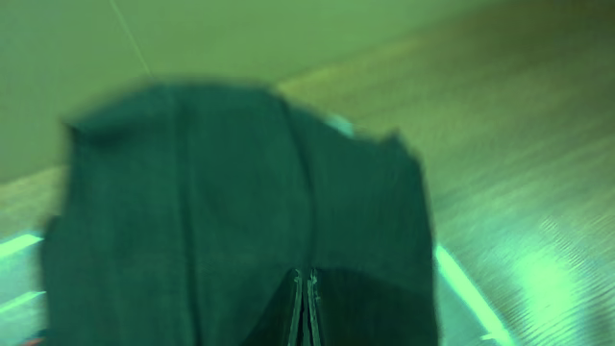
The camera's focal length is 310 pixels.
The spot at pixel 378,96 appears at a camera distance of 37.6 centimeters.
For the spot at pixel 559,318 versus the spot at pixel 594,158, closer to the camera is the spot at pixel 559,318.
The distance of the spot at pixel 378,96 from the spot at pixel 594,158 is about 23.1 centimeters.
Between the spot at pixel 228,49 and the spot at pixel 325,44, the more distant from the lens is the spot at pixel 325,44.
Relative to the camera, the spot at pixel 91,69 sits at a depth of 27.6 centimeters.
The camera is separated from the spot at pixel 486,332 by 12.4 centimeters.
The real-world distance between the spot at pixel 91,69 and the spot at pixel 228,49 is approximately 12.6 centimeters.
